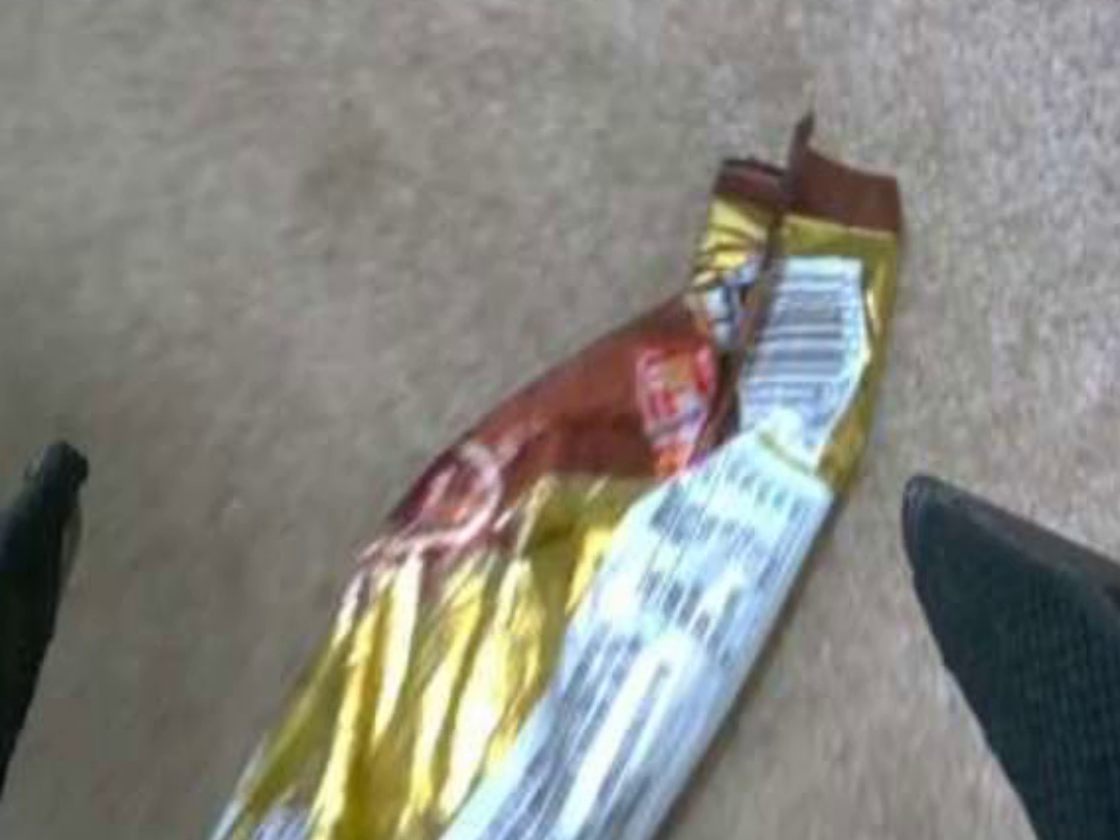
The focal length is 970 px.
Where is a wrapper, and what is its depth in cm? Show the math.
Location: (558, 615)
Edges: (376, 536), (710, 736)
Span in pixels = sqrt((710 - 376)**2 + (736 - 536)**2) = 389 px
Real span ~ 7.0 cm
Depth = focal length * real span / span in pixels = 970 * 7.0 / 389 = 17.5 cm
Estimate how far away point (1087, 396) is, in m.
0.206
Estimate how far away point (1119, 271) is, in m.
0.213
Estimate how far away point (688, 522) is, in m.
0.192
